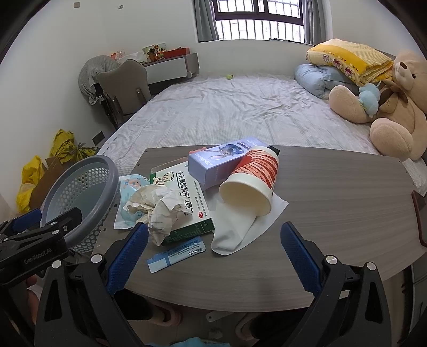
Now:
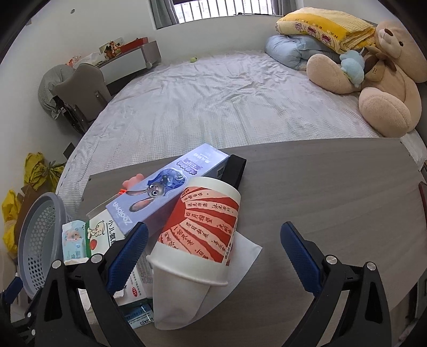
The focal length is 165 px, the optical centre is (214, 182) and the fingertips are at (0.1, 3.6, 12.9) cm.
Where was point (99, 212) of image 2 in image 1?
[166, 167]
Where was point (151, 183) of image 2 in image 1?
[222, 149]
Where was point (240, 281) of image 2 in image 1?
[273, 223]
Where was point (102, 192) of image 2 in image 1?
[159, 160]
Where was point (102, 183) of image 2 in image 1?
[159, 155]
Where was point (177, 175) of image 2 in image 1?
[238, 148]
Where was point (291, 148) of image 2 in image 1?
[309, 151]
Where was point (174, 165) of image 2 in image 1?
[235, 143]
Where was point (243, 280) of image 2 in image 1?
[275, 223]
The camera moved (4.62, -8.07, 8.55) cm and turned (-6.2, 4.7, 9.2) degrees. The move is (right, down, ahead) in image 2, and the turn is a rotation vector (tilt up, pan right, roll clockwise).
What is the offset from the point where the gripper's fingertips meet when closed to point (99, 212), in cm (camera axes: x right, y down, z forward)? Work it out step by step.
Same point in image 1: (166, 167)
Lens distortion: too large to triangulate
Estimated depth ≈ 18.0 cm
Right of the camera ≈ -15.4 cm
Down from the camera ≈ 4.0 cm
From the fingertips = (right, down, depth) - fingertips = (-15.4, 4.0, 18.0) - (0.1, 3.6, 12.9) = (-15.5, 0.4, 5.1) cm
If I closed now, would that point be between the fingertips? no
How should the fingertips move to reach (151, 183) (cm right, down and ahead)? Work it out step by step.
Same point in image 1: (222, 149)
Lens distortion: small
Without the rotation = (222, 149) rotated by (6.2, -4.7, -9.2) degrees = (202, 130)
Disparity in y = 130 - 183 = -53 px
Pixels from centre = 130 - 182 = -52 px
Depth = (focal length · move down - pixels from centre · move ahead) / disparity = (165 · (-8.07) - (-52) · 8.55) / (-53) = (-1331.55 - (-444.6)) / (-53) = -886.95 / (-53) = 16.7 cm
Right of the camera ≈ -6.7 cm
Down from the camera ≈ 0.1 cm
From the fingertips = (right, down, depth) - fingertips = (-6.7, 0.1, 16.7) - (0.1, 3.6, 12.9) = (-6.8, -3.5, 3.8) cm
If I closed now, would that point be between the fingertips? no
